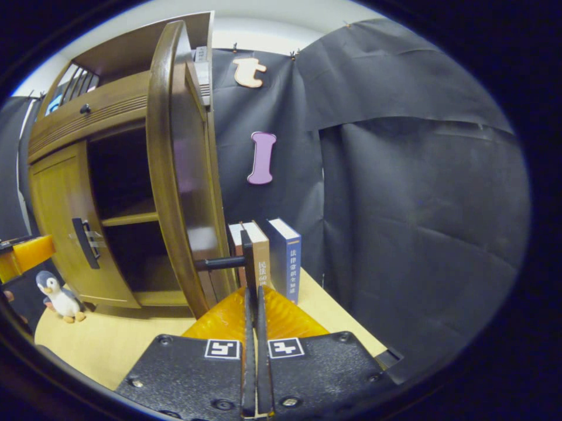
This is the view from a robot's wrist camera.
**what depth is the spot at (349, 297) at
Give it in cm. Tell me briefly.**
From where the picture was taken, the spot at (349, 297) is about 83 centimetres away.

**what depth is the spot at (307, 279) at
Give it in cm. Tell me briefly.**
From where the picture was taken, the spot at (307, 279) is about 64 centimetres away.

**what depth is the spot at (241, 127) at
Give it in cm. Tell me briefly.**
From where the picture was taken, the spot at (241, 127) is about 86 centimetres away.

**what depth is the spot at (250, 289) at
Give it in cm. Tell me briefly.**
From where the picture was taken, the spot at (250, 289) is about 12 centimetres away.

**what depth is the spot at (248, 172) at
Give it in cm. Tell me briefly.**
From where the picture was taken, the spot at (248, 172) is about 95 centimetres away.

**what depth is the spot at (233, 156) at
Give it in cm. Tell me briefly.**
From where the picture was taken, the spot at (233, 156) is about 90 centimetres away.

